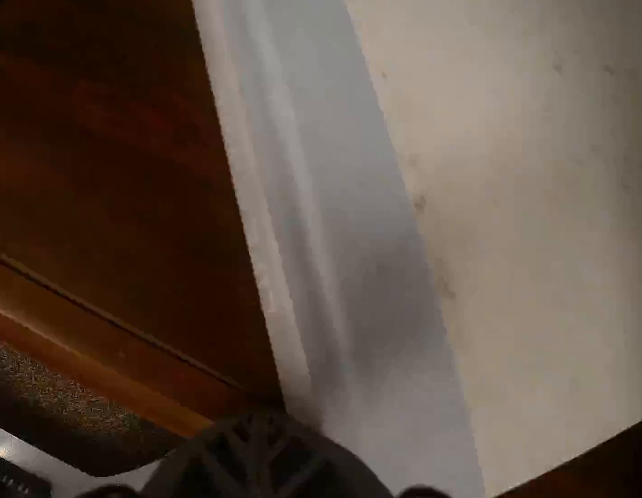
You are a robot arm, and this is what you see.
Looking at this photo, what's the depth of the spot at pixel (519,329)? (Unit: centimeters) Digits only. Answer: 13
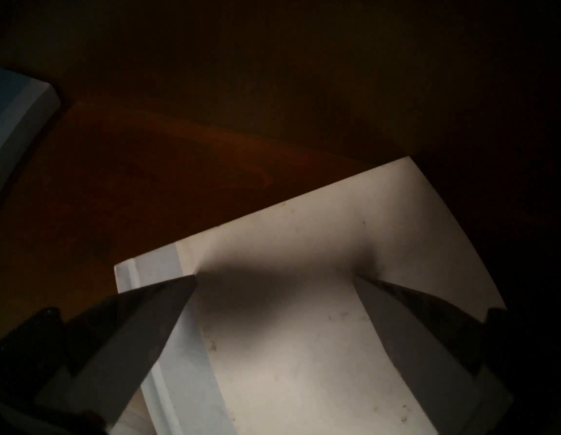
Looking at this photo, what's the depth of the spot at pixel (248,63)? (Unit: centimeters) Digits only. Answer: 13
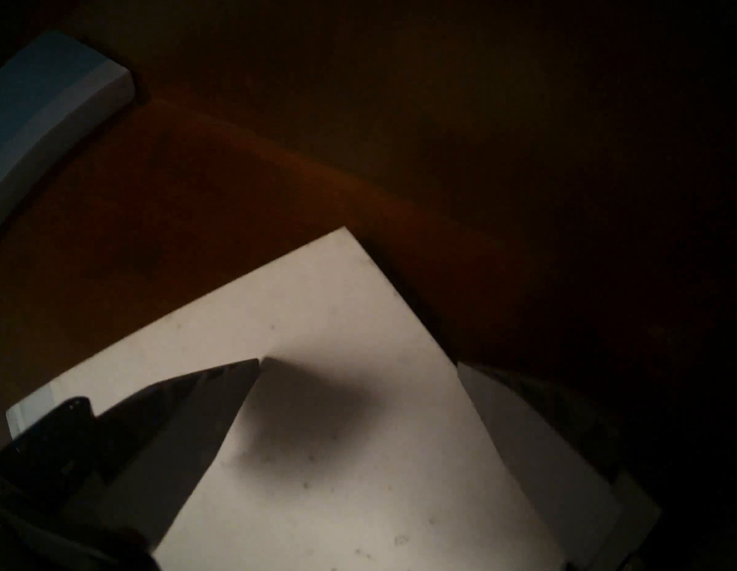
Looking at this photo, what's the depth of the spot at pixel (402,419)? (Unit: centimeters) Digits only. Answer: 12
